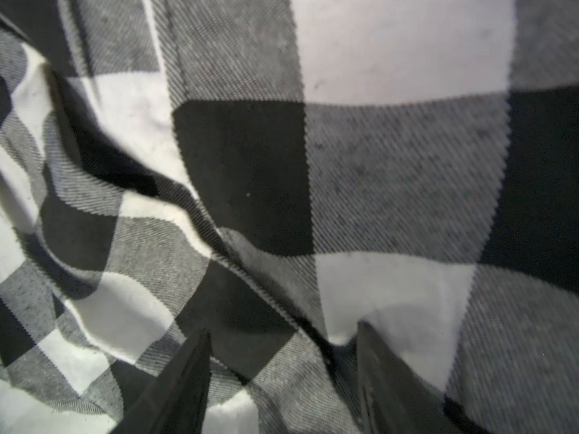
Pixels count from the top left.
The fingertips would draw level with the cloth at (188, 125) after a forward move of 2.9 centimeters.
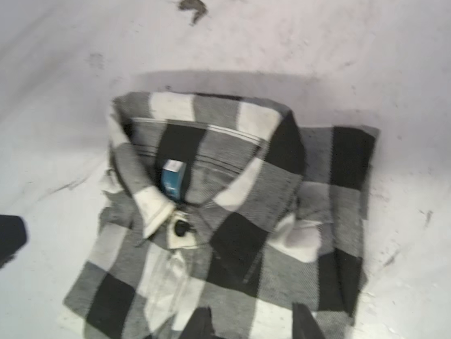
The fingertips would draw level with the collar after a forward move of 8.2 centimeters.
